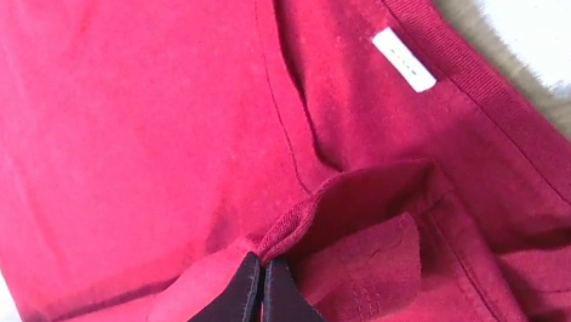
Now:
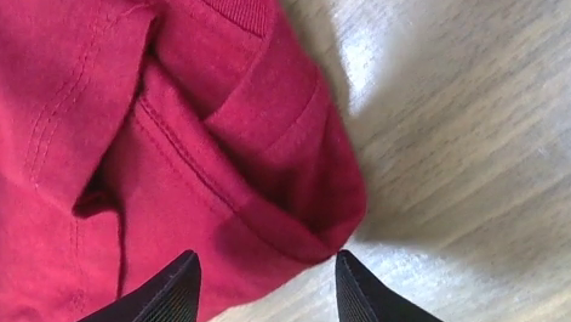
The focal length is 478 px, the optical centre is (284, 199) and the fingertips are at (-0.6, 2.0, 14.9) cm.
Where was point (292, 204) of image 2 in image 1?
out of view
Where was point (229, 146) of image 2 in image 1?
[515, 279]
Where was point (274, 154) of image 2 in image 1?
[556, 299]
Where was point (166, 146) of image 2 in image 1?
[456, 266]
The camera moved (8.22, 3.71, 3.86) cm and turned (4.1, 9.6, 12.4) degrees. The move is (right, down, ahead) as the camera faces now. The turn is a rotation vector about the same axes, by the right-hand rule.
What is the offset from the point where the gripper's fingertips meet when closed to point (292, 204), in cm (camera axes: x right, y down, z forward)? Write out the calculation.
In image 1: out of view, so can't triangulate
Depth ≈ 14.8 cm
Right of the camera = (x - centre x) · depth / focal length = (292 - 284) · 14.8 / 478 = 0.2 cm
Down from the camera = (y - centre y) · depth / focal length = (204 - 199) · 14.8 / 478 = 0.2 cm
Offset = (right, down, depth) - fingertips = (0.2, 0.2, 14.8) - (-0.6, 2.0, 14.9) = (0.8, -1.8, -0.1) cm
Would closing now pinch that exact spot? maybe
